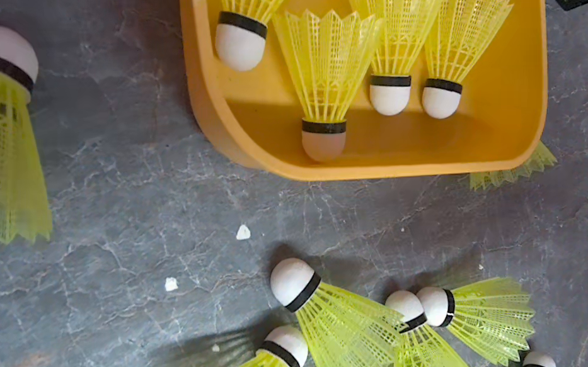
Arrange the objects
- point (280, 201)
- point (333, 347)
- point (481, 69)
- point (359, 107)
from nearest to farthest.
point (333, 347)
point (280, 201)
point (359, 107)
point (481, 69)

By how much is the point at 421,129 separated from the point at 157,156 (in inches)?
7.58

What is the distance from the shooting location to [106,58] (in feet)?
0.727

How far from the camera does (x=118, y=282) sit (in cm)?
21.7

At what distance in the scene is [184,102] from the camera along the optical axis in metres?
0.239

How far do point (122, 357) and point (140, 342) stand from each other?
1.0cm

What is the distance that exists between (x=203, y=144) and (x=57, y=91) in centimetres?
7.2

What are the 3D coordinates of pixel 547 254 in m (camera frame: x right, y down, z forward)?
(0.250, 0.066, 0.402)

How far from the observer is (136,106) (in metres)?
0.226

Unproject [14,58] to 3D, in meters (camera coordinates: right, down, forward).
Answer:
(-0.113, -0.046, 0.182)

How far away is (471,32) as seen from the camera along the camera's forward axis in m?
0.287

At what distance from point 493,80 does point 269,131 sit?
184 mm

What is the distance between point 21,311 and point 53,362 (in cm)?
2.7

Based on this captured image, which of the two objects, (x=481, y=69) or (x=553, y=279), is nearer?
(x=481, y=69)

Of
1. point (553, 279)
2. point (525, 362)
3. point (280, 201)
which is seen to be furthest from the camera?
point (553, 279)

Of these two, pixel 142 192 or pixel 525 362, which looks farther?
pixel 525 362

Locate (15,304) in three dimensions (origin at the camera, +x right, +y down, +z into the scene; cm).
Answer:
(-12.7, 5.3, 19.6)

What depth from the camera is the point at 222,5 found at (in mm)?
246

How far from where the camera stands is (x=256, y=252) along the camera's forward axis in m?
0.254

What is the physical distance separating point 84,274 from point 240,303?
84 millimetres

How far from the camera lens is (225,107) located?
7.05 inches

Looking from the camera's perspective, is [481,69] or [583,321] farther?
[583,321]

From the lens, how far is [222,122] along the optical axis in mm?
180
